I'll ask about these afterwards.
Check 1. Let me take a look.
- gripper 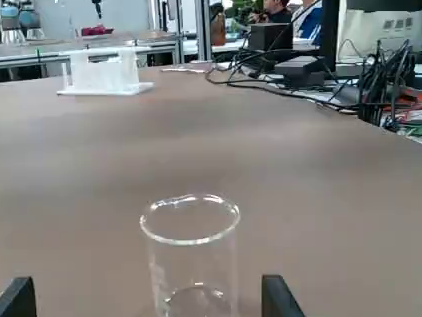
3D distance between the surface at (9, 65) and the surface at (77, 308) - 1.831 m
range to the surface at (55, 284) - 0.231 m
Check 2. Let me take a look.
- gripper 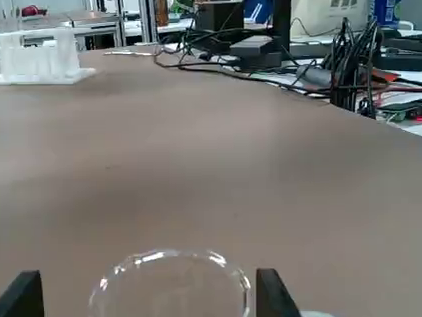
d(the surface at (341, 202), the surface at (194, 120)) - 0.232 m
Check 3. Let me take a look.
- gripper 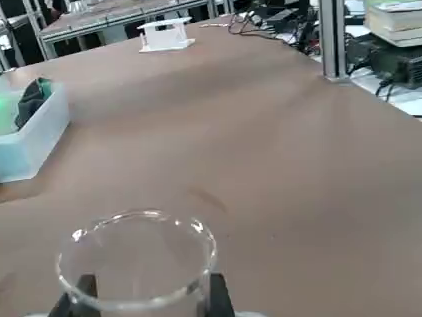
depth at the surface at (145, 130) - 0.838 m
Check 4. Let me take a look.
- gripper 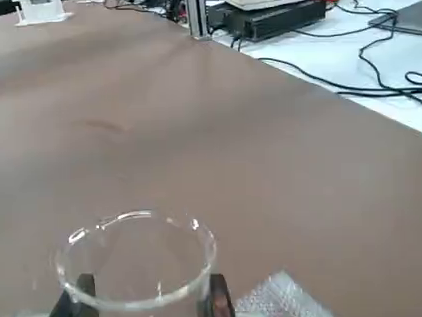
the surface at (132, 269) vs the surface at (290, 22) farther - the surface at (290, 22)
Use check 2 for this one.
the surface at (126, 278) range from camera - 0.200 m
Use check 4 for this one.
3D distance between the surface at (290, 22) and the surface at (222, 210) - 0.707 m
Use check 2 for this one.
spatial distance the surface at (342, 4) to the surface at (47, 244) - 1.179 m
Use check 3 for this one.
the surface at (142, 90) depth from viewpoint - 1.097 m
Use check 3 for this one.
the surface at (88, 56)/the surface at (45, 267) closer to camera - the surface at (45, 267)
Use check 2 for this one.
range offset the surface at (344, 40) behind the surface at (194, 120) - 0.081 m
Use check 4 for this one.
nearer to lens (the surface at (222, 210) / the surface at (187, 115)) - the surface at (222, 210)
